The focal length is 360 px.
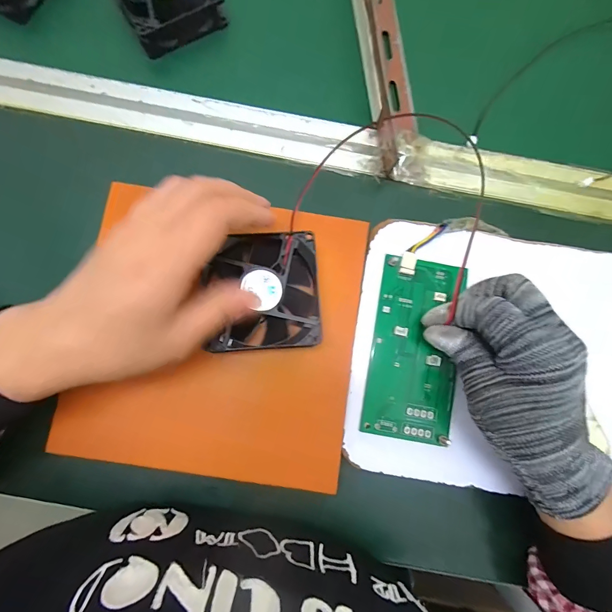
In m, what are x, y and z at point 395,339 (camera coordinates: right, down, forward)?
(0.068, 0.025, 0.272)

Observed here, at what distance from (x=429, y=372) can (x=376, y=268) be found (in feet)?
0.287

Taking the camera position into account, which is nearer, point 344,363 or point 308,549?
point 308,549

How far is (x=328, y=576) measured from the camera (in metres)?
0.203

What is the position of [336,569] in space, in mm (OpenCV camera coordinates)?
(18, 157, 211)

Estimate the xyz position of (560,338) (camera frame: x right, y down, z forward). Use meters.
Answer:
(0.142, 0.018, 0.204)

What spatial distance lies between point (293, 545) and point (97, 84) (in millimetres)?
393

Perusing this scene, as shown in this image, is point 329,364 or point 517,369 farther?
point 329,364

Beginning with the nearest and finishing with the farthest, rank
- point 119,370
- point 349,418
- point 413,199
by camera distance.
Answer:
point 119,370 → point 349,418 → point 413,199

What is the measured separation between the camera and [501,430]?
217 millimetres

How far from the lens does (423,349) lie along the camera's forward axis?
0.270 metres

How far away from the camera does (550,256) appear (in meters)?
0.294

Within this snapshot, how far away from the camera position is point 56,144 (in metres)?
0.556

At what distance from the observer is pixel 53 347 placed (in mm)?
176

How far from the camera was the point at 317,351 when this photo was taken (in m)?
0.266

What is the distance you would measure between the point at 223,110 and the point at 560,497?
369mm

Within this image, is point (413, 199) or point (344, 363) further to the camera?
point (413, 199)

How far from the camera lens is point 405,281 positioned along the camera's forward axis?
0.913ft

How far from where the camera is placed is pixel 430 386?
267 millimetres

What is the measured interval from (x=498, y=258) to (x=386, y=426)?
16.0cm

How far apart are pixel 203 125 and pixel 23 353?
0.234 m

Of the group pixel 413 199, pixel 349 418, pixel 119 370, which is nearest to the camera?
pixel 119 370

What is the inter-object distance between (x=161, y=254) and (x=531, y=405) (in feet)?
0.712
